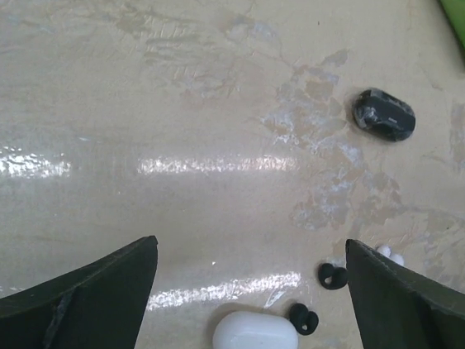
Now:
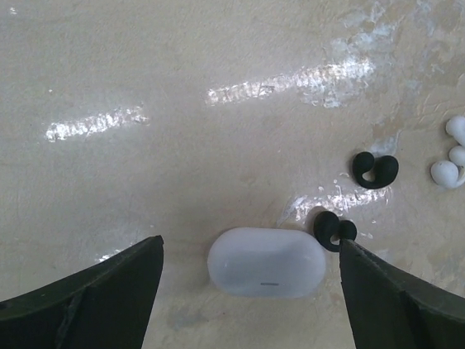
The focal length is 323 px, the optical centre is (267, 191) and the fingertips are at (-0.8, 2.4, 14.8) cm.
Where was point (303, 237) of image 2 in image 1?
[284, 322]
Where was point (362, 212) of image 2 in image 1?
[321, 306]
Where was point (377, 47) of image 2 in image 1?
[340, 194]
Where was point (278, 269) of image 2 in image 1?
[266, 346]
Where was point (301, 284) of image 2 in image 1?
out of view
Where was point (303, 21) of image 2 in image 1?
[298, 171]
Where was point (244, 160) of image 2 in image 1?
[248, 259]
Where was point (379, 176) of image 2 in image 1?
[335, 281]
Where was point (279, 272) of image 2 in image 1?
[266, 348]
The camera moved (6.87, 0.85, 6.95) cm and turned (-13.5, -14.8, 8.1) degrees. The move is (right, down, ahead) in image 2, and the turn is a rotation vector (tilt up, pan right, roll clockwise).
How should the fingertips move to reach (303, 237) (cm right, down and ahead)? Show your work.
In image 1: (284, 322)
Lens distortion: small
Without the rotation = (284, 322) rotated by (13.5, 14.8, -8.1) degrees = (380, 235)
Parallax in x = 380 - 303 = 77 px
Pixels from centre = 380 - 267 = 113 px
Depth = (focal length * move right - pixels from centre * move ahead) / parallax = (323 * 6.87 - 113 * 6.95) / 77 = (2219.01 - 785.35) / 77 = 1433.66 / 77 = 18.6 cm
Right of the camera = (x - centre x) * depth / focal length = (303 - 267) * 18.6 / 323 = 2.1 cm
Down from the camera = (y - centre y) * depth / focal length = (237 - 191) * 18.6 / 323 = 2.6 cm
Offset = (right, down, depth) - fingertips = (2.1, 2.6, 18.6) - (-0.8, 2.4, 14.8) = (2.9, 0.2, 3.8) cm
Between the fingers? no
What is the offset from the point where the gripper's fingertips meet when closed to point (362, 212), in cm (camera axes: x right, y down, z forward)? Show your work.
In image 1: (321, 306)
Lens distortion: small
Without the rotation = (321, 306) rotated by (13.5, 14.8, -8.1) degrees = (419, 216)
Parallax in x = 419 - 362 = 57 px
Pixels from centre = 419 - 267 = 152 px
Depth = (focal length * move right - pixels from centre * move ahead) / parallax = (323 * 6.87 - 152 * 6.95) / 57 = (2219.01 - 1056.4) / 57 = 1162.61 / 57 = 20.4 cm
Right of the camera = (x - centre x) * depth / focal length = (362 - 267) * 20.4 / 323 = 6.0 cm
Down from the camera = (y - centre y) * depth / focal length = (212 - 191) * 20.4 / 323 = 1.3 cm
Offset = (right, down, depth) - fingertips = (6.0, 1.3, 20.4) - (-0.8, 2.4, 14.8) = (6.8, -1.1, 5.6) cm
Between the fingers? no
